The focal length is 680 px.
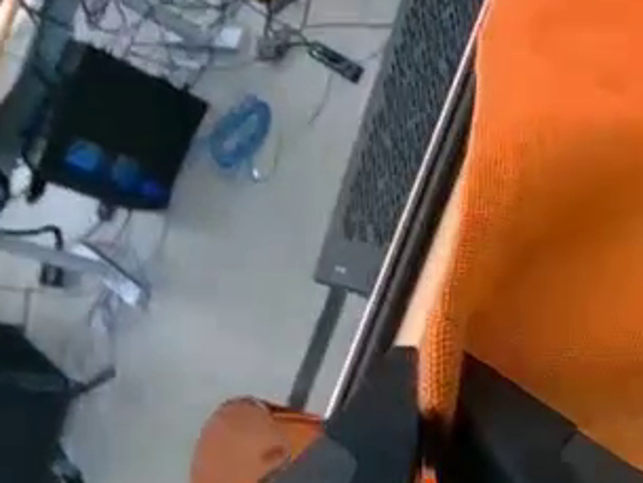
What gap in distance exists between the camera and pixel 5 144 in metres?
2.426

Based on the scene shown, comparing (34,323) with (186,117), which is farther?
(34,323)

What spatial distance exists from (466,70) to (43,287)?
10.277 feet

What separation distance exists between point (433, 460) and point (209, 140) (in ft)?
8.217

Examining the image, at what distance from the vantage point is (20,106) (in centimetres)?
241.6

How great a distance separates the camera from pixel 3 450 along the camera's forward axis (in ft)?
8.456

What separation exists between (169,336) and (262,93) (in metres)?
0.890

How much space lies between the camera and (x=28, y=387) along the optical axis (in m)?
2.669

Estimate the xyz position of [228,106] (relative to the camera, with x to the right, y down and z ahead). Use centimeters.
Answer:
(-33.0, -48.4, 250.0)

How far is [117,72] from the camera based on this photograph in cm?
243.0

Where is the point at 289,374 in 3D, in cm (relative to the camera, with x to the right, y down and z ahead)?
(-8.4, 36.1, 185.6)

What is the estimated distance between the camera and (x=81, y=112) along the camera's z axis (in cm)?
239.4

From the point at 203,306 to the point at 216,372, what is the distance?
252 mm

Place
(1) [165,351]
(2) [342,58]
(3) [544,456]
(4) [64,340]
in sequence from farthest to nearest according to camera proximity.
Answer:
(4) [64,340]
(1) [165,351]
(2) [342,58]
(3) [544,456]

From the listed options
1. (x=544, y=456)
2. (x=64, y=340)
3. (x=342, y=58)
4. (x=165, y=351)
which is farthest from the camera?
(x=64, y=340)

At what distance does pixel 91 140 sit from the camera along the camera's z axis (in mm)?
2433

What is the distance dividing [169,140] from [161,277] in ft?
1.670

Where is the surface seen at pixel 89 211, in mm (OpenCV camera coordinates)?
(-1030, -129, 3117)

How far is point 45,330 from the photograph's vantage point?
3165mm

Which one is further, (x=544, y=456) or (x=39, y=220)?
(x=39, y=220)

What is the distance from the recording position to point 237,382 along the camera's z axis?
2.020 m

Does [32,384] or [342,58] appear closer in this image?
[342,58]

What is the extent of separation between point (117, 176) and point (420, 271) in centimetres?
214.6
